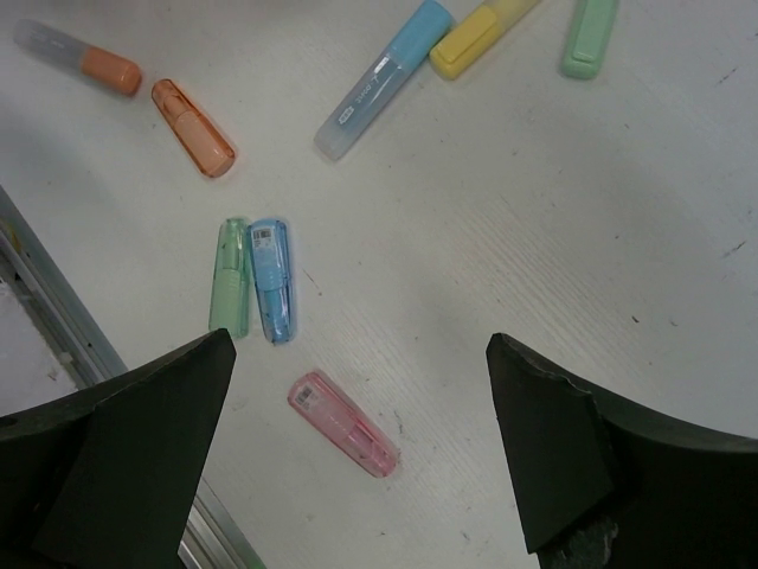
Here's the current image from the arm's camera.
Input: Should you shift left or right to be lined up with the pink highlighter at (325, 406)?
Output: left
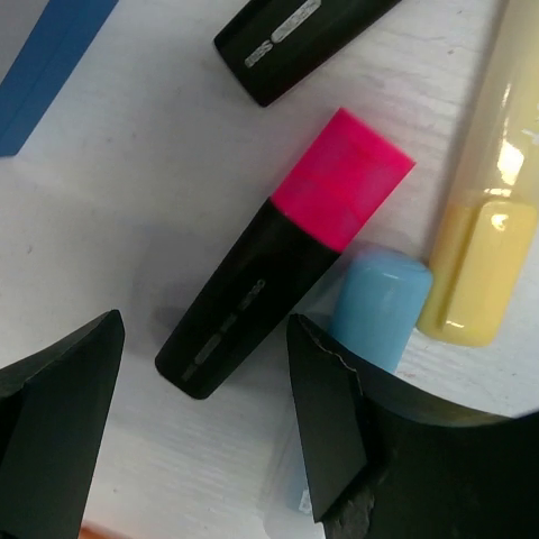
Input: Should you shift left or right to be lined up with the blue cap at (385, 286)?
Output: right
